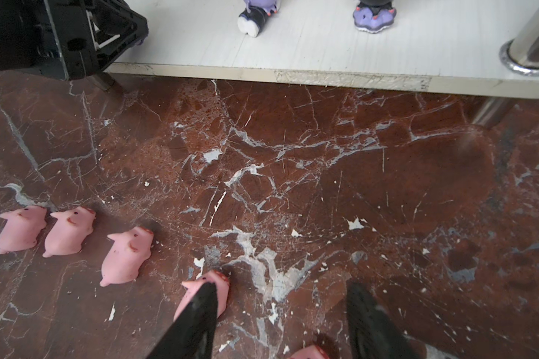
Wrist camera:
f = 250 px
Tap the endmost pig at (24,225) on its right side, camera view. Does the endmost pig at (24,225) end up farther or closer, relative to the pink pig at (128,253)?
farther
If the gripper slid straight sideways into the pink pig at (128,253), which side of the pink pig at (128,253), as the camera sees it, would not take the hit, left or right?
left
